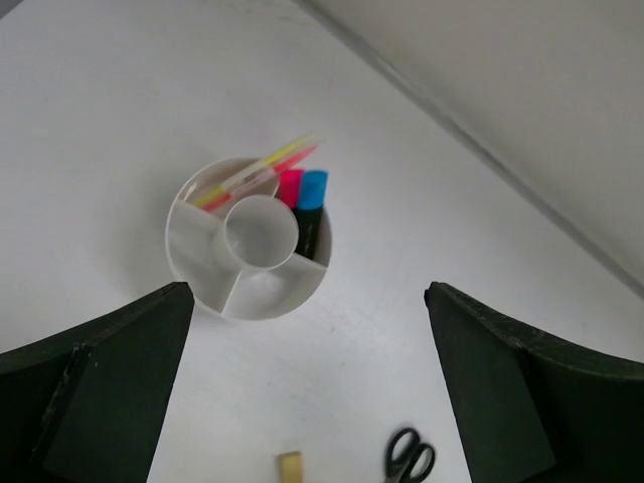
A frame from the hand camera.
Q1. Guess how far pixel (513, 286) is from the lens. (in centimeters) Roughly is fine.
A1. Close to 58cm.

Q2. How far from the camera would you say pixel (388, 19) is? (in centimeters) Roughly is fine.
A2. I'd estimate 51cm.

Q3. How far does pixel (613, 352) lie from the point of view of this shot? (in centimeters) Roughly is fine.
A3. The depth is 64cm.

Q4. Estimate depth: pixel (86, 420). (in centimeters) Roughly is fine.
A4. Depth: 8cm.

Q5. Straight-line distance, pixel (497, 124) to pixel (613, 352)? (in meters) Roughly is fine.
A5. Estimated: 0.42m.

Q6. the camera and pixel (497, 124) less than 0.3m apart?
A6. no

